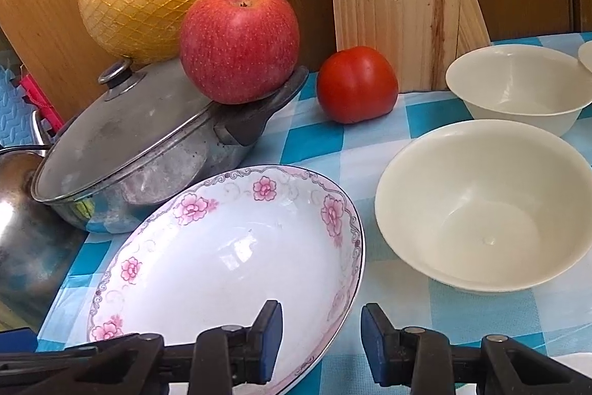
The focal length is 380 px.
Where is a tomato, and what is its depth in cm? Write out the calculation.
Position in the image: (357, 83)
Endpoints: (316, 95), (395, 74)
Size in pixels = √((395 − 316)² + (95 − 74)²) = 82 px
Physical size ≈ 7.0 cm
Depth = focal length × physical size ÷ size in pixels = 380 × 7.0 ÷ 82 = 32.4 cm
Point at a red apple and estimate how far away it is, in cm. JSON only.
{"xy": [240, 29], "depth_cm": 20.5}
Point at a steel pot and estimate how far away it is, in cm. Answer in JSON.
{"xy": [152, 135], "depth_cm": 25.0}
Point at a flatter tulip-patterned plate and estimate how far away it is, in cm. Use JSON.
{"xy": [246, 237], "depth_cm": 26.3}
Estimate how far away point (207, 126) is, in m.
0.27
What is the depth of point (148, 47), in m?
0.29
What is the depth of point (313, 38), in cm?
40.0
